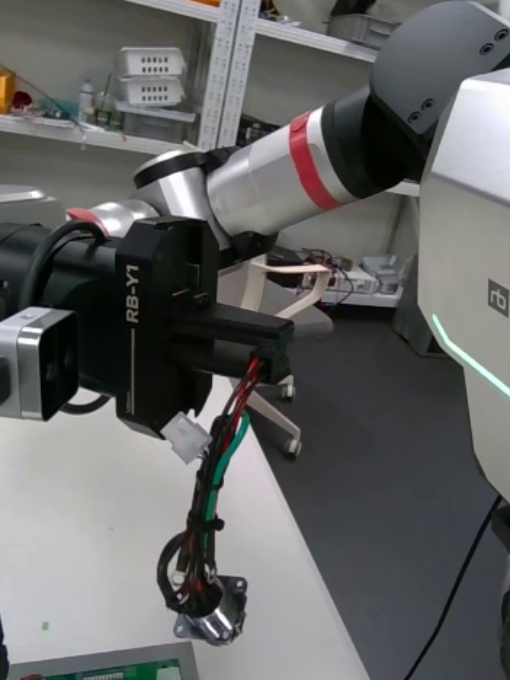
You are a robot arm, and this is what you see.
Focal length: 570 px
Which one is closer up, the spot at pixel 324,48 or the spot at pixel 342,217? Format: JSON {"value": "spot at pixel 324,48"}
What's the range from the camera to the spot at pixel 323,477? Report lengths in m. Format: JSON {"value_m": 2.16}
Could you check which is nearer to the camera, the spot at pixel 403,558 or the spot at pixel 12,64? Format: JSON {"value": "spot at pixel 403,558"}
